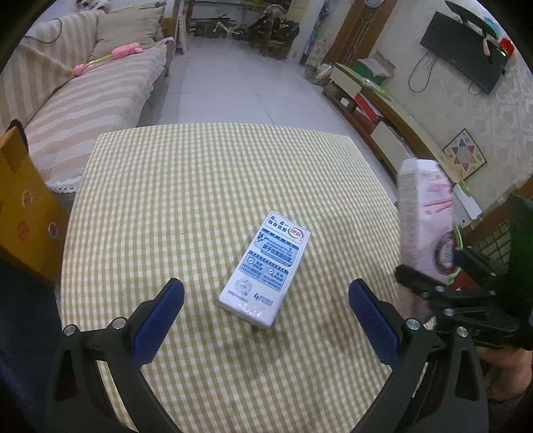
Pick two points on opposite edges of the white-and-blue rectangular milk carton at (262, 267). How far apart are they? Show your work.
Real size: about 4.9 cm
Opposite edges: (242, 257), (291, 283)
Size in pixels = sqrt((291 - 242)^2 + (283 - 257)^2) = 55 px
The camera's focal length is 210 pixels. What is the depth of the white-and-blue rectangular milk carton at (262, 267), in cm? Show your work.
Depth = focal length * real size / size in pixels = 210 * 4.9 / 55 = 18.7 cm
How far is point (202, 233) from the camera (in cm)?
22.3
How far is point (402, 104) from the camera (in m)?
1.280
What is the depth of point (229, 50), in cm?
208.4
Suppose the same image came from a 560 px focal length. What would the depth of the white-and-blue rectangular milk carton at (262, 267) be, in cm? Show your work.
Depth = focal length * real size / size in pixels = 560 * 4.9 / 55 = 49.9 cm
